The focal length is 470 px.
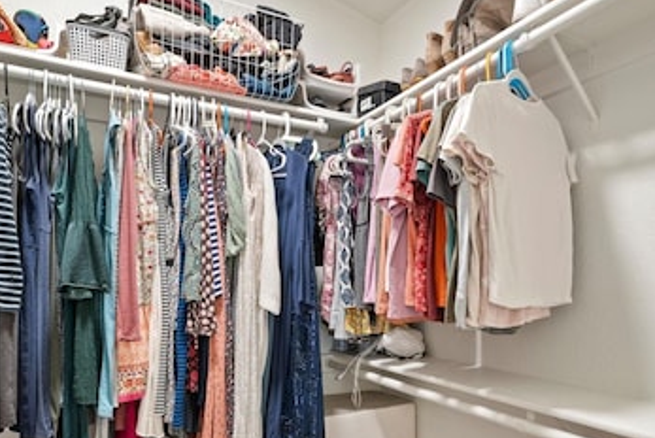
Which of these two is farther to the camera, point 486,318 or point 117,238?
point 117,238

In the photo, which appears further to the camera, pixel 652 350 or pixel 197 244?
pixel 197 244

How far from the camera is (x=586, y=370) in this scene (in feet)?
4.21

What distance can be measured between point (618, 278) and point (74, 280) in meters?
1.50

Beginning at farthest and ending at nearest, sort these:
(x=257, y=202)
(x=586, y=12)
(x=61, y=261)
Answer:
(x=257, y=202) > (x=61, y=261) > (x=586, y=12)

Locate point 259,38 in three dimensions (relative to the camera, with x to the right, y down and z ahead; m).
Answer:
(-0.23, -0.63, 1.87)

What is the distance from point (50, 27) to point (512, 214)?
5.67 feet

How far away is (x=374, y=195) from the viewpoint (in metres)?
1.51

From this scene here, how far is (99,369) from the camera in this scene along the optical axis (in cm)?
138

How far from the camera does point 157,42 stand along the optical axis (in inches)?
69.1

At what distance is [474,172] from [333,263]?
0.65 meters

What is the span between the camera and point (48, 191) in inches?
56.6

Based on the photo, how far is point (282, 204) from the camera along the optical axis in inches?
66.6

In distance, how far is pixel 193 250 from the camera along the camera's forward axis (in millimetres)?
1537

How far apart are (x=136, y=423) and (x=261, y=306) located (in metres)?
0.51

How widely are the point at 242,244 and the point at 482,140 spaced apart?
812 millimetres

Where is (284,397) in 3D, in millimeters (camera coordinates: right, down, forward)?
(-145, 626, 1587)

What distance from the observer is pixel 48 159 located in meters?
1.47

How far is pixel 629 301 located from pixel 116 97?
1.73 m

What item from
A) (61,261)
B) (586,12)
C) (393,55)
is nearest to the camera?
(586,12)

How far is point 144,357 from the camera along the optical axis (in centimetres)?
142

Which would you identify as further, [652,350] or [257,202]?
[257,202]

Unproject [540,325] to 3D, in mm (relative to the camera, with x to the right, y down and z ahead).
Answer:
(700, 352, 1445)
